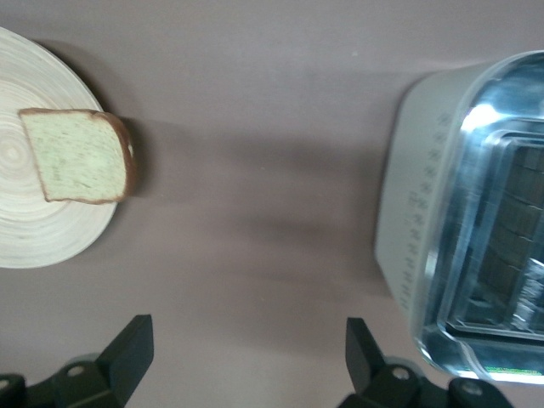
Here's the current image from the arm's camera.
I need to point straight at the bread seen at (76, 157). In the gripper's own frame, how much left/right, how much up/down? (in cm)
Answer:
Move 23.0cm left and 9.0cm up.
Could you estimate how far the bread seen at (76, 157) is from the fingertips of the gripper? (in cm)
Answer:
The gap is 35.4cm.
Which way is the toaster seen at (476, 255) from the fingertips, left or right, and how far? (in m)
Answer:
0.158m right, approximately.
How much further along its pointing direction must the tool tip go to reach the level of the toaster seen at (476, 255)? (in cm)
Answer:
Around 7.4cm forward.
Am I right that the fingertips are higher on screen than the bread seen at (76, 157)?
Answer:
No.
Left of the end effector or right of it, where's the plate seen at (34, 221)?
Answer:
For the plate seen at (34, 221), it's left.
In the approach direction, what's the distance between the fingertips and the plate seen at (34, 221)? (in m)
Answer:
Estimated 0.288m.
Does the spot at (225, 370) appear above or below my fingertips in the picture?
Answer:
The spot at (225, 370) appears below the fingertips in the picture.
